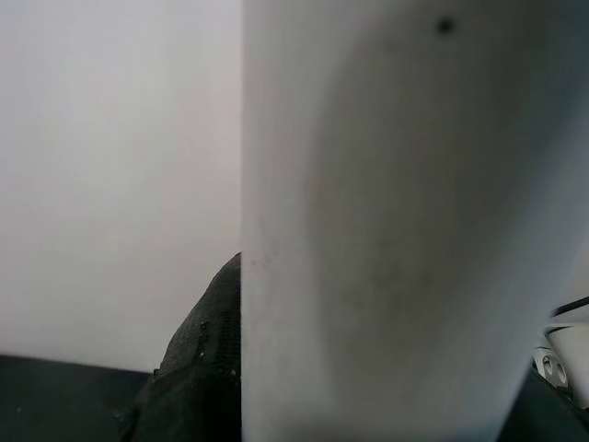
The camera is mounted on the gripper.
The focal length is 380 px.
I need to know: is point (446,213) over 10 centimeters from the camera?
no

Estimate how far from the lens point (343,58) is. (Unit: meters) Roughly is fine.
roughly 0.08 meters

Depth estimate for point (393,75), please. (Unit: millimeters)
roughly 67 millimeters

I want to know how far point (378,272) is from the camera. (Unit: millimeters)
roughly 63 millimeters

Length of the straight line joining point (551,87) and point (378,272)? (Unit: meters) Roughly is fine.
roughly 0.04 meters

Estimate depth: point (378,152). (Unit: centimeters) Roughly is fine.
roughly 7 centimeters

